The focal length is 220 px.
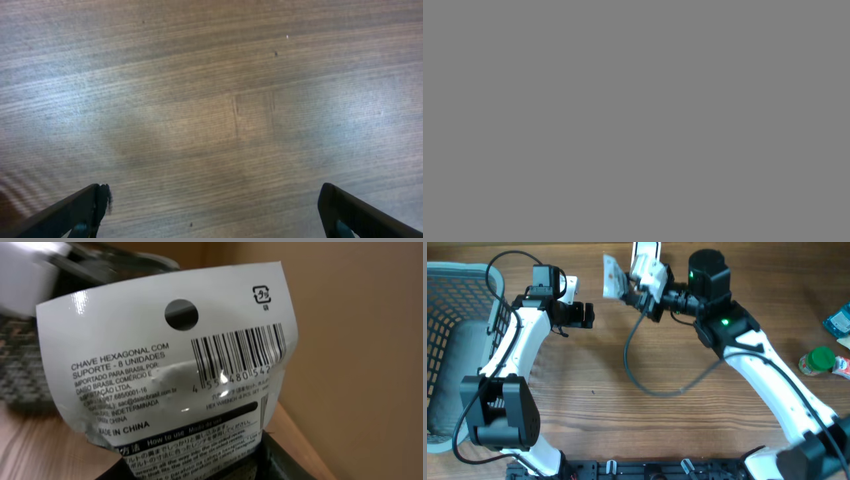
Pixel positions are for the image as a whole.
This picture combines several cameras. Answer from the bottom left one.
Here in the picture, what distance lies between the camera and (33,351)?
13.88 inches

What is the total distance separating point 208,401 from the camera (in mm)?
66

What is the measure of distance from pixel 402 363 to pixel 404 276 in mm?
143

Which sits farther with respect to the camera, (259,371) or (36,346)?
(36,346)

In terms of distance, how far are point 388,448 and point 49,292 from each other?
0.545 m

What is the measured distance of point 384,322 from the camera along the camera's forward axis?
1.234ft

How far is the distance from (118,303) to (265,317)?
46mm

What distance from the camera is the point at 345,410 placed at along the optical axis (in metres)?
0.459

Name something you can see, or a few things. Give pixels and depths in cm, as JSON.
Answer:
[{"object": "barcode", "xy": [241, 351], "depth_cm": 6.9}, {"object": "package", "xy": [165, 374], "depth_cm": 6.1}]

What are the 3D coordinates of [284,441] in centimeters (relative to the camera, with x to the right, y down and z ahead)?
(18.3, 19.8, 51.9)

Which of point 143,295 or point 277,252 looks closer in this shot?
point 143,295

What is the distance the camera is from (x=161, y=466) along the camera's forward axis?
0.067 m

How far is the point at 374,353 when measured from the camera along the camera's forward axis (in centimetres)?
39.7

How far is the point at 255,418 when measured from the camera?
75mm

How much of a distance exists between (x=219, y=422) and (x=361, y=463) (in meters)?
0.514

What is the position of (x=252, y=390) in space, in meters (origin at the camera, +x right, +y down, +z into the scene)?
(0.014, 0.010, 0.071)

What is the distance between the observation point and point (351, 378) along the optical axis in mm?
440

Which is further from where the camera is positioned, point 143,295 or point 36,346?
point 36,346
